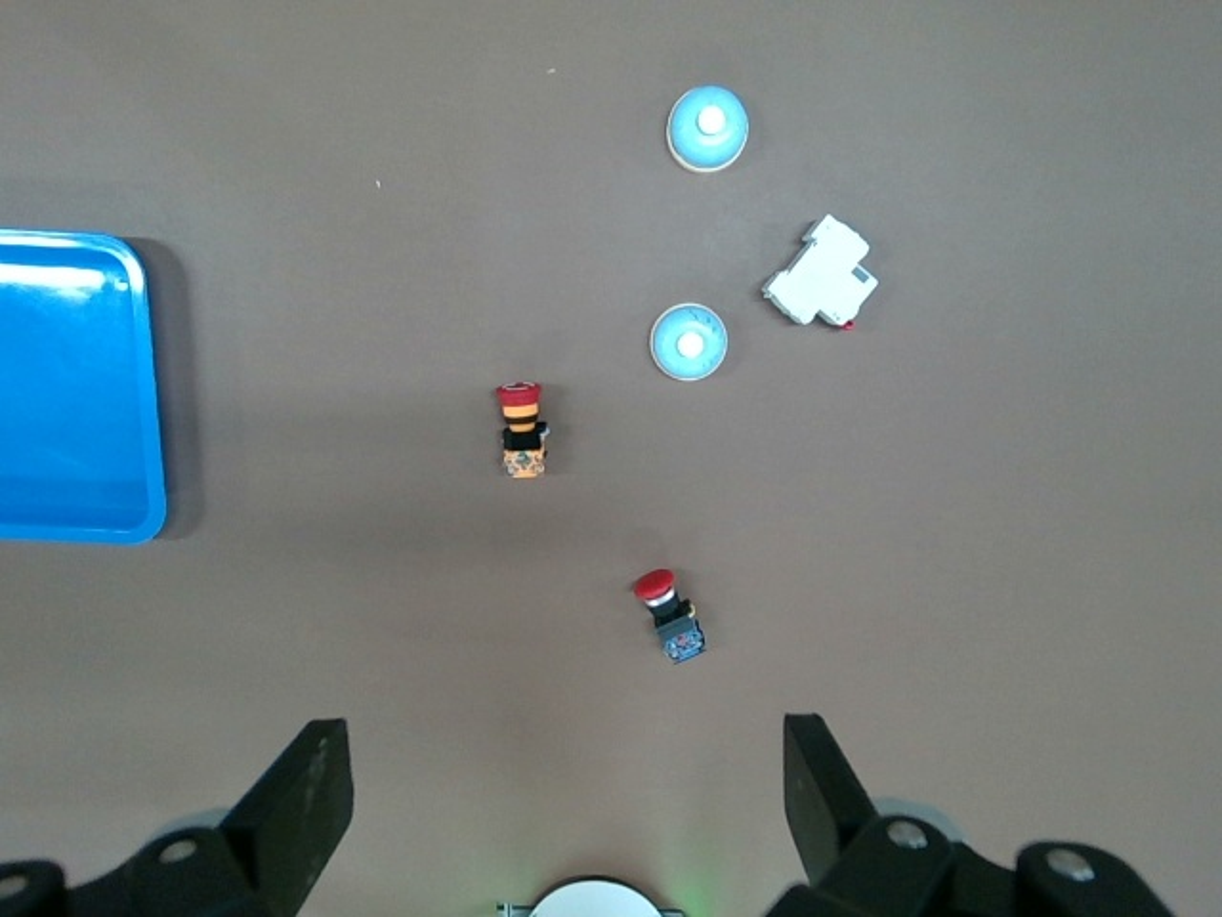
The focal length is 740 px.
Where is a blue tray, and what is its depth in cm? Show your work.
Position in the image: (83, 478)
Endpoints: (83, 235), (83, 541)
Span in pixels = 541 - 235 = 306 px
Actual span ≈ 26.0 cm
Distance from the camera = focal length · actual span / span in pixels = 740 · 26.0 / 306 = 62.9 cm
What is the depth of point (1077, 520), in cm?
65.0
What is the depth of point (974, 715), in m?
0.693
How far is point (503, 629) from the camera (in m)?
0.687
